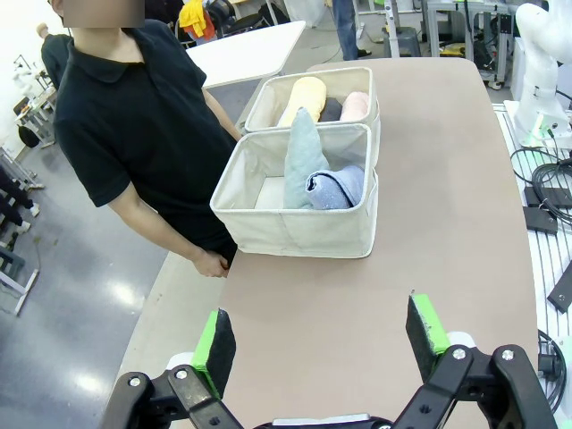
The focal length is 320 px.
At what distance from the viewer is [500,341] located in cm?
41.6

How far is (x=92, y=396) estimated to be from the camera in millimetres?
1478

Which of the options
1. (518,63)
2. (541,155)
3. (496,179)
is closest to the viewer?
(496,179)

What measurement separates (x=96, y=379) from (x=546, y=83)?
2455 millimetres

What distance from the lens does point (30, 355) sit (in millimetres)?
1771

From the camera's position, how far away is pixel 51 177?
3342 mm

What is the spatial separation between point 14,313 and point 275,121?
9.453ft

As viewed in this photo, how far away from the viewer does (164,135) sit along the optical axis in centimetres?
66.8

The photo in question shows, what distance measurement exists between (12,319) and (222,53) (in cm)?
279.9

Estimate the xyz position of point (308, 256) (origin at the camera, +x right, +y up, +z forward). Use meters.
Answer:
(0.047, -0.072, 0.620)

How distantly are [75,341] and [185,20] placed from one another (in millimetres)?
2764

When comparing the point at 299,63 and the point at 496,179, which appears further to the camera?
the point at 299,63

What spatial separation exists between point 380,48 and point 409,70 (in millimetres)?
2407

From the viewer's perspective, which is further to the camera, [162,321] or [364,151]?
[162,321]

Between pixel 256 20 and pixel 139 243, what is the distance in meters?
2.701

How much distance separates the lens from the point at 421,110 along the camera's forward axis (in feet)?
2.557

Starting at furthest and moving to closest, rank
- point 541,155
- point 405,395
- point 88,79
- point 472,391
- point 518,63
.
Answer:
point 518,63, point 541,155, point 88,79, point 405,395, point 472,391

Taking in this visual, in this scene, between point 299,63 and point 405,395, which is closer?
point 405,395

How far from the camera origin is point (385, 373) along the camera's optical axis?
17.87 inches

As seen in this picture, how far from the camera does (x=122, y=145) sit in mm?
620

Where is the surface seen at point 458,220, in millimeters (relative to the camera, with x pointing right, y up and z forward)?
(339, -4, 569)

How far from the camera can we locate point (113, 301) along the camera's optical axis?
186.8 cm

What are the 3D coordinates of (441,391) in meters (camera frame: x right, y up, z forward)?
(0.042, -0.046, 0.070)
